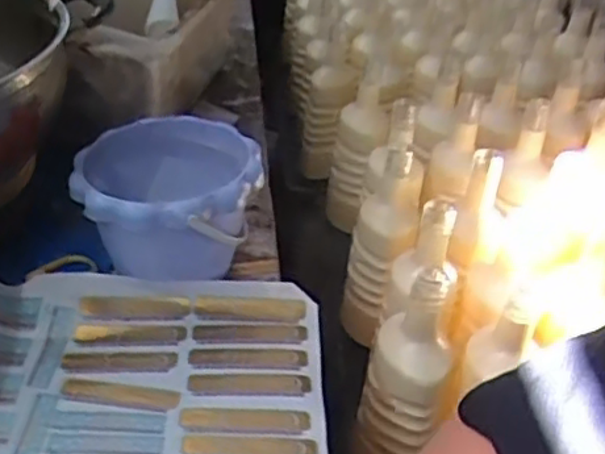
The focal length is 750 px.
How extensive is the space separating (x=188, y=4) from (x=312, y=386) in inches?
16.18

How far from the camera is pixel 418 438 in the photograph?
71.6 cm

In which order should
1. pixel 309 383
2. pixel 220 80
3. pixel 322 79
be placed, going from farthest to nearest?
1. pixel 322 79
2. pixel 220 80
3. pixel 309 383

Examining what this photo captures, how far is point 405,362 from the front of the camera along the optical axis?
692mm

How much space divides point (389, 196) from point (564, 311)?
236 mm

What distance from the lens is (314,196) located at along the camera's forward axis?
1.295 meters

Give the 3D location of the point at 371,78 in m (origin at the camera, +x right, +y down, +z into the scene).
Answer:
(0.095, -0.215, 1.145)

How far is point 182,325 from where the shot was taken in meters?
0.614

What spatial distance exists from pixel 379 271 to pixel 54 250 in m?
0.381

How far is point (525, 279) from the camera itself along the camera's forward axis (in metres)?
0.739

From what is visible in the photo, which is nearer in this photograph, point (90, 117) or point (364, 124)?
point (90, 117)

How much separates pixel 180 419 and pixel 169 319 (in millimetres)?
110

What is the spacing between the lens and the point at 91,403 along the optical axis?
1.760ft

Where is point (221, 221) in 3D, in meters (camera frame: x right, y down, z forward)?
(-0.063, -0.004, 0.586)

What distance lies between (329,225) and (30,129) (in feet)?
2.152

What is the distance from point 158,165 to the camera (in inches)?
27.93

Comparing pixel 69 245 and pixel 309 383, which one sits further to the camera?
pixel 69 245

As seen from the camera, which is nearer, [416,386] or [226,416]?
[226,416]

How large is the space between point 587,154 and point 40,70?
2.278 ft

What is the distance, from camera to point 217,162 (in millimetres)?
676

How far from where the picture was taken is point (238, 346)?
23.59 inches

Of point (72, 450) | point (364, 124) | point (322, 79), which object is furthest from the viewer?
point (322, 79)

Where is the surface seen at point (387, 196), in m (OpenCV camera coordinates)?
(0.094, -0.034, 0.899)
